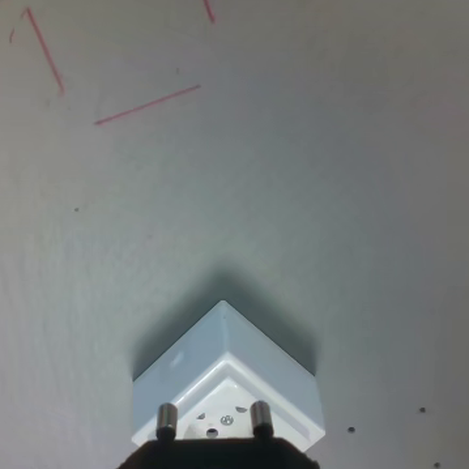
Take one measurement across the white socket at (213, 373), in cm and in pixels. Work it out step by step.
True size ≈ 7.8 cm
Edges: (144, 371), (315, 378)
Size in pixels = √((315 - 144)² + (378 - 371)²) = 171 px
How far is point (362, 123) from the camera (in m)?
0.326
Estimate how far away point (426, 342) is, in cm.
37.6
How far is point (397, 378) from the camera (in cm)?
38.5
